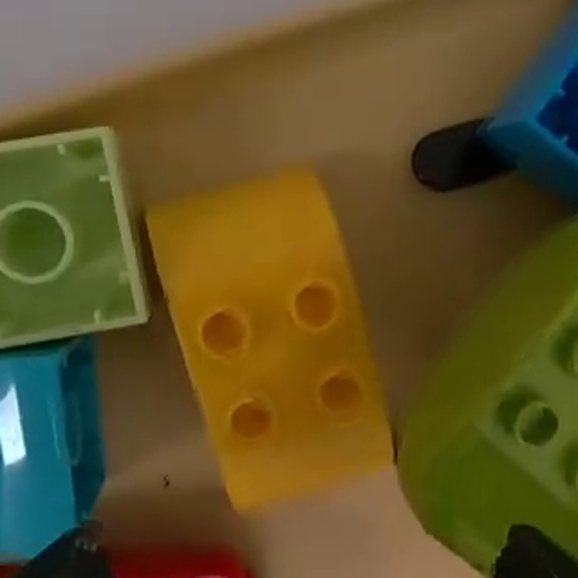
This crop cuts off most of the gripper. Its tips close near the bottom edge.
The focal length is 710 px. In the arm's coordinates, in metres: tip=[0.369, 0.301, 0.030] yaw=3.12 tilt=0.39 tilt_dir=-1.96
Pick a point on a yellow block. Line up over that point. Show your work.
Yellow block: at (279, 338)
Where the gripper would land: (273, 484)
Offset right in the image ≈ 0.001 m
Offset up in the image ≈ 0.027 m
Image right, in the arm's axes = (cos(yaw), sin(yaw)) = (cos(3.12), sin(3.12)) = (-1.000, 0.022)
Image up, in the arm's axes = (-sin(yaw), cos(yaw)) = (-0.022, -1.000)
Move = offset right × image right + offset up × image up = 0.001 × (-1.000, 0.022) + 0.027 × (-0.022, -1.000) = (-0.002, -0.027) m
Target = tip + move = (0.369, 0.301) + (-0.002, -0.027) = (0.367, 0.274) m
Length of the move = √((-0.002)² + (-0.027)²) = 0.027 m
Lined up before the move (within 0.02 m)? 0.027 ≥ 0.02, so no
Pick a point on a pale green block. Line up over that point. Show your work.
Pale green block: at (29, 239)
Where the gripper would land: (273, 484)
Offset right in the image ≈ -0.041 m
Offset up in the image ≈ 0.044 m
Image right, in the arm's axes = (cos(yaw), sin(yaw)) = (cos(3.12), sin(3.12)) = (-1.000, 0.022)
Image up, in the arm's axes = (-sin(yaw), cos(yaw)) = (-0.022, -1.000)
Move = offset right × image right + offset up × image up = -0.041 × (-1.000, 0.022) + 0.044 × (-0.022, -1.000) = (0.040, -0.045) m
Target = tip + move = (0.369, 0.301) + (0.040, -0.045) = (0.409, 0.256) m
Length of the move = √(0.040² + (-0.045)²) = 0.060 m
Lined up before the move (within 0.02 m)? 0.060 ≥ 0.02, so no
